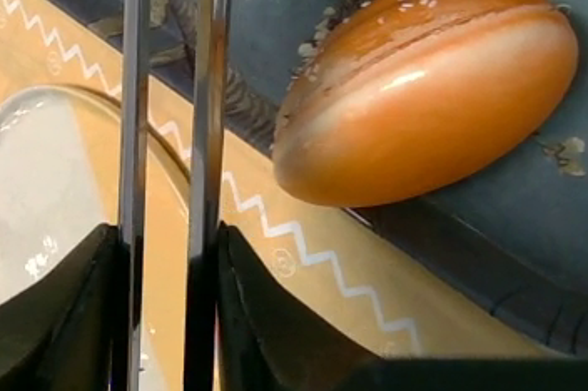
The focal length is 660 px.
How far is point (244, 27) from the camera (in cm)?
23.3
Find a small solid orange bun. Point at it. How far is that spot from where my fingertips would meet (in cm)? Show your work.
Where the fingertips would meet: at (169, 240), depth ~ 14.9 cm
Small solid orange bun: at (436, 81), depth ~ 13.9 cm
Forward = object depth - fingertip depth = 13.9 - 14.9 = -1.0 cm
Right of the fingertips ~ 5.7 cm
Down from the fingertips ~ -3.5 cm
Straight-line distance = sqrt(forward**2 + right**2 + down**2) = sqrt((-1.0)**2 + 5.7**2 + (-3.5)**2) = 6.8 cm
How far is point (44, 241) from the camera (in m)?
0.351
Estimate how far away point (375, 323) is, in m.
0.221
